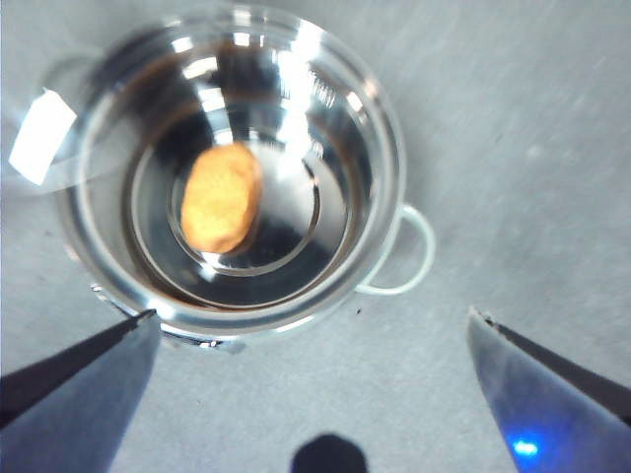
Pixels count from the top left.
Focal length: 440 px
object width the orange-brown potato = 5.6 cm.
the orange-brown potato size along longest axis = 8.6 cm.
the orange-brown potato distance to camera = 32.8 cm.
